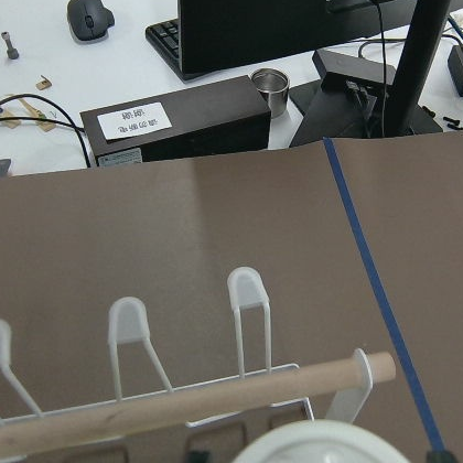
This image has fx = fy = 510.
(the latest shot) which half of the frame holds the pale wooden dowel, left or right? left
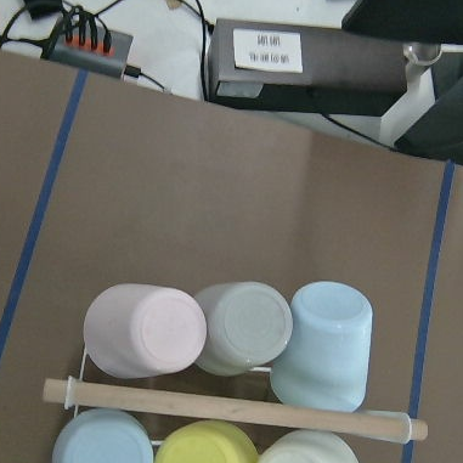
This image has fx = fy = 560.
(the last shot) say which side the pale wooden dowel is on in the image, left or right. right
